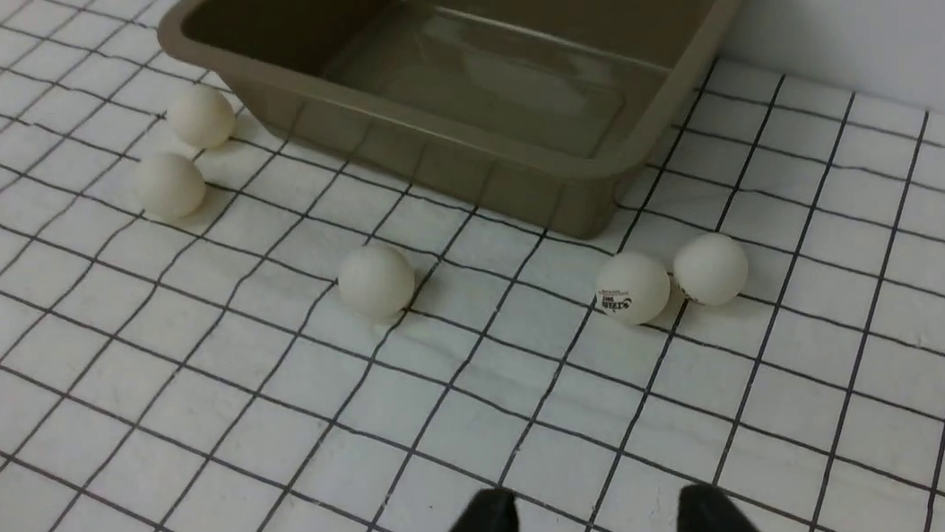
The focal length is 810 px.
[INFO] viewer distance to the table tennis ball near (631, 285): 42.0cm
[INFO] estimated width of the table tennis ball near (631, 285): 3.9cm
